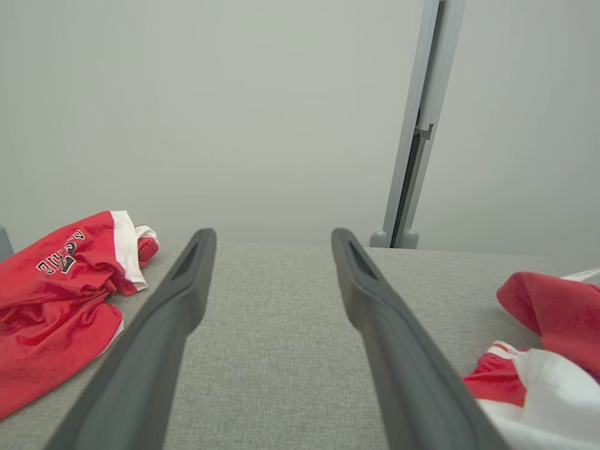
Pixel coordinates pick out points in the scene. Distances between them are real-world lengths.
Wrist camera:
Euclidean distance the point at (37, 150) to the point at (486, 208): 1.071 meters
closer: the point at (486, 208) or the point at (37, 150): the point at (37, 150)
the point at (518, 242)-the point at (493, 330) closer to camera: the point at (493, 330)
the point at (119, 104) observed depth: 0.609 meters
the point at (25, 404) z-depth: 0.202 meters
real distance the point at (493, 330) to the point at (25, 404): 0.395 meters
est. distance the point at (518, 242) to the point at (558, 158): 0.227 meters
